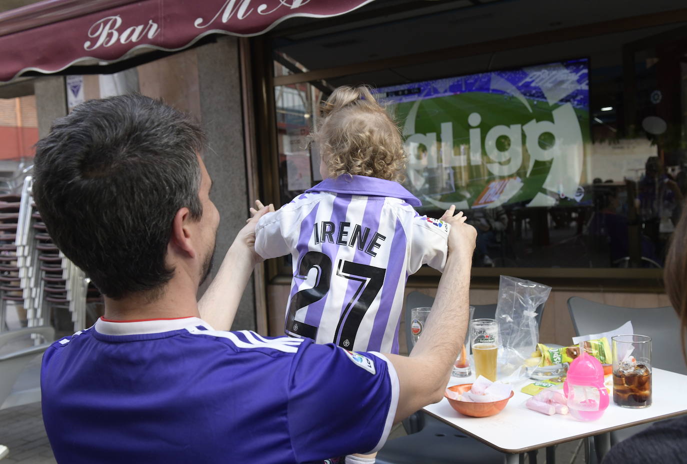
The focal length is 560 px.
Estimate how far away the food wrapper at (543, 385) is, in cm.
212.3
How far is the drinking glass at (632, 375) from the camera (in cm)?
193.3
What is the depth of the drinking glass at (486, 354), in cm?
215.6
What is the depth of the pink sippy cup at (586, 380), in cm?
184.8
